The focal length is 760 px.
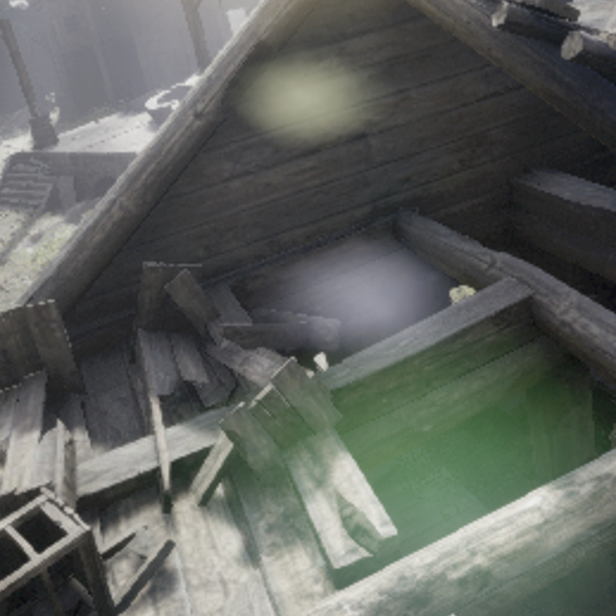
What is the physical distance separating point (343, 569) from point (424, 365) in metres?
2.06

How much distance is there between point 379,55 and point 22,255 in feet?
51.4

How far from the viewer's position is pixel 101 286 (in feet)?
24.9

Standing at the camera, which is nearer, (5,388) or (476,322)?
(476,322)

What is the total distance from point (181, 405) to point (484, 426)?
5.28 metres

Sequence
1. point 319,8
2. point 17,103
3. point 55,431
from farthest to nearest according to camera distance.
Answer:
point 17,103 → point 319,8 → point 55,431

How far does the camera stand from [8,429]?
20.0ft

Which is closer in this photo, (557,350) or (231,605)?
(231,605)

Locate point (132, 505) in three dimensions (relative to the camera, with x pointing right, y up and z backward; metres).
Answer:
(-1.16, -1.26, -5.37)

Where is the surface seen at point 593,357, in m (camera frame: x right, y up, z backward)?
(2.03, -0.32, -5.45)

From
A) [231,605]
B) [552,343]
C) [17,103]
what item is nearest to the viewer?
[231,605]

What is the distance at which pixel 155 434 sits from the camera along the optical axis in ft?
18.6

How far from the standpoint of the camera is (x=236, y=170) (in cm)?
760

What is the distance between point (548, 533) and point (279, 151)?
15.7ft

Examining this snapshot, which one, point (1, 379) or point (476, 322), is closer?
point (476, 322)

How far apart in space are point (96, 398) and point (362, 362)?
2.44 metres

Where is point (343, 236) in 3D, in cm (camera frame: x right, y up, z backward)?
(39, 80, -808)

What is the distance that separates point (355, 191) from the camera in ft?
26.6

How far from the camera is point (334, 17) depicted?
7.35 metres

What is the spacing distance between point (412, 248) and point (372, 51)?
211 cm

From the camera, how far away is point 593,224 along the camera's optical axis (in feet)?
24.4

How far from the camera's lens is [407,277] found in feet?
28.1

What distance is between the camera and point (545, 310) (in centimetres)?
593
